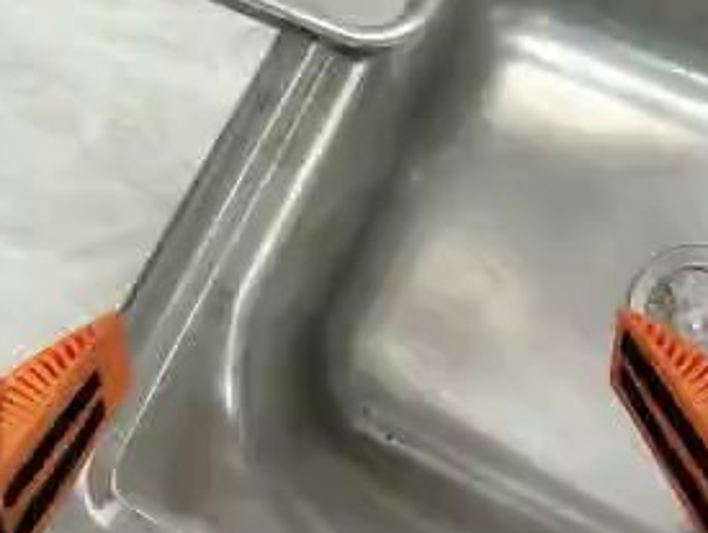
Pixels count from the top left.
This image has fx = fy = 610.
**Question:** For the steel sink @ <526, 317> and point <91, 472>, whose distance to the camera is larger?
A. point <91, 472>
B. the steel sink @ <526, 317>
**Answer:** B

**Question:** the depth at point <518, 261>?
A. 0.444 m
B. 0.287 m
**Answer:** A

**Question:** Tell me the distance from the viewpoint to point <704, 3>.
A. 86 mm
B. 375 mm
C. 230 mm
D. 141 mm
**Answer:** B

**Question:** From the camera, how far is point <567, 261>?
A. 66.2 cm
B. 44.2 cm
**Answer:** B

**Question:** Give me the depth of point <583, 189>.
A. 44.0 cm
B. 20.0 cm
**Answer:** A

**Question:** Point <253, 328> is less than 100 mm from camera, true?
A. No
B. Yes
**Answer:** A

